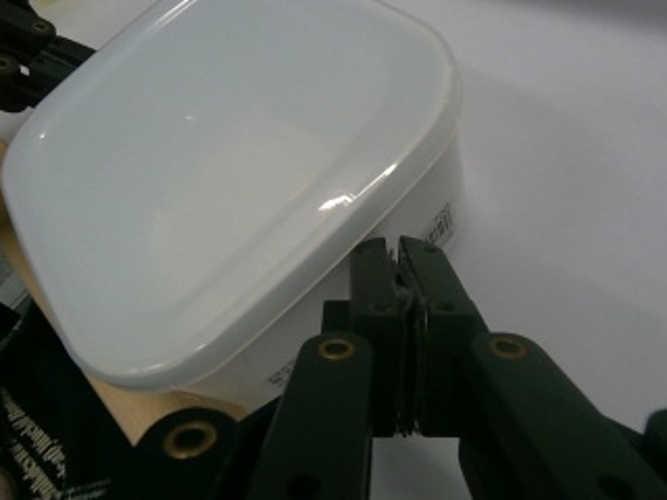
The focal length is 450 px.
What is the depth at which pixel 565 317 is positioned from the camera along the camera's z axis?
5.24 inches

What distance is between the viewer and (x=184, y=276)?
0.319 ft

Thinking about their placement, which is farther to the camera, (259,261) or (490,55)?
(490,55)

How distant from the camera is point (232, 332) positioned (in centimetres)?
8.8

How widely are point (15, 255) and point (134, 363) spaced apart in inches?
7.40

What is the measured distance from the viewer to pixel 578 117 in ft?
0.522

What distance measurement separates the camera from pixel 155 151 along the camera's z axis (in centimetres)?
12.8

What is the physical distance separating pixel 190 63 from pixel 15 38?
3.86 inches

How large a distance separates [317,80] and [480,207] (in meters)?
0.075

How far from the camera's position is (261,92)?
0.410ft

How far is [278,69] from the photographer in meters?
0.128

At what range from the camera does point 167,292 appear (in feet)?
0.316

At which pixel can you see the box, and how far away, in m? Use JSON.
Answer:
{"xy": [226, 188], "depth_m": 0.106}

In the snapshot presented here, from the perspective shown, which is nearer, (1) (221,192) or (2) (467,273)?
(1) (221,192)

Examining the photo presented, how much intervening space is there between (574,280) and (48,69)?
8.27 inches

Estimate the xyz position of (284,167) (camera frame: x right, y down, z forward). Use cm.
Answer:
(-1.1, -1.9, 10.3)

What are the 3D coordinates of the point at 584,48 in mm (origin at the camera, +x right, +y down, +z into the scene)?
(98, -78, 170)

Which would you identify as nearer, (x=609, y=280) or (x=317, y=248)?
(x=317, y=248)
